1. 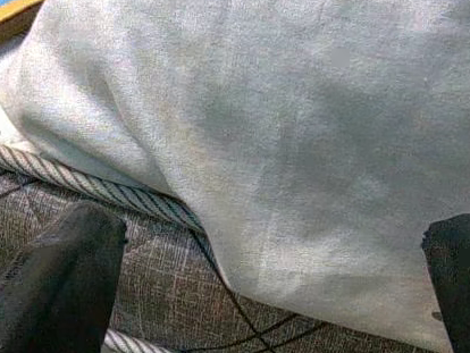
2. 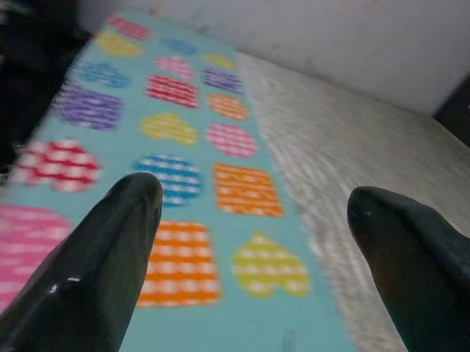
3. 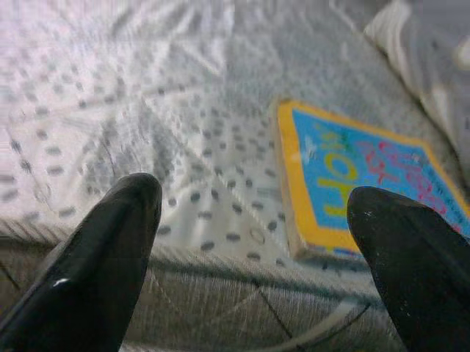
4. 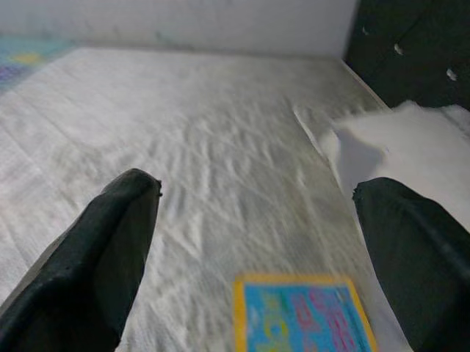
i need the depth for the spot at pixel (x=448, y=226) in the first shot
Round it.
0.09 m
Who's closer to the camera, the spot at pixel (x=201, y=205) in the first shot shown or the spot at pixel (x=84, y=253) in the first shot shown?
The spot at pixel (x=84, y=253) in the first shot shown
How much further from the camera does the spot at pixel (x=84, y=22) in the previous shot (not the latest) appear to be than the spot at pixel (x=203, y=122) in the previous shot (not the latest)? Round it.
0.06 m
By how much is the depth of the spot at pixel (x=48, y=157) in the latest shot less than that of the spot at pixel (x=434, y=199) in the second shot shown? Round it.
0.22 m
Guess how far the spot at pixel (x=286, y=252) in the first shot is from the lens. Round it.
0.15 m
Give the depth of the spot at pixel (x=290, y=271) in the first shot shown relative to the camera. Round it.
0.15 m
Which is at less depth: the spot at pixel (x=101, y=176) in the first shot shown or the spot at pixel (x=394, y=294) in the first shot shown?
The spot at pixel (x=394, y=294) in the first shot shown
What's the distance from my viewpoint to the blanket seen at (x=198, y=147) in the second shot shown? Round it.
0.65 m
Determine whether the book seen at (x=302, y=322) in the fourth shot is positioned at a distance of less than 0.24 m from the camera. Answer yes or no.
No
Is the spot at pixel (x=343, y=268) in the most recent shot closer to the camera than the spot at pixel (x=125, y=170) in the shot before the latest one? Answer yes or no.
No
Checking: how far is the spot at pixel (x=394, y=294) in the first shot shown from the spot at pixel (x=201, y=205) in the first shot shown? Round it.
0.07 m
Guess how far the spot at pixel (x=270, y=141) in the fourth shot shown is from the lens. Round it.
0.78 m
